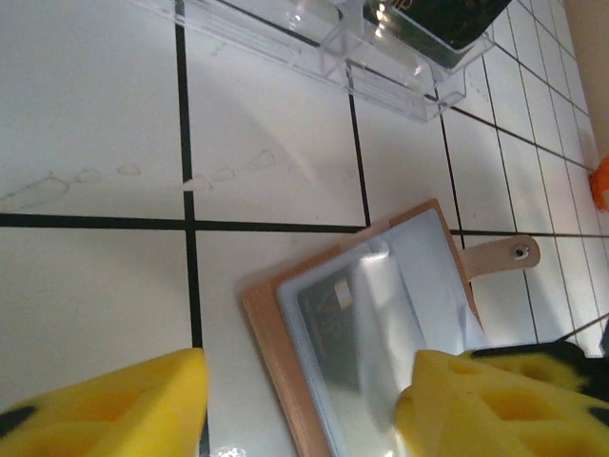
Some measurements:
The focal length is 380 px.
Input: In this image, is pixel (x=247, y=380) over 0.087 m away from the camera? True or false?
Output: true
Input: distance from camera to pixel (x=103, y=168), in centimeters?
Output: 12.2 cm
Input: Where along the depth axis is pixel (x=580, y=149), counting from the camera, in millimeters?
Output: 533 mm
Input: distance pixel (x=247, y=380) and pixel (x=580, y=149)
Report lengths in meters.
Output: 0.599 m
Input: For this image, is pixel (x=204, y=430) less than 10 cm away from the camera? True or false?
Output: false
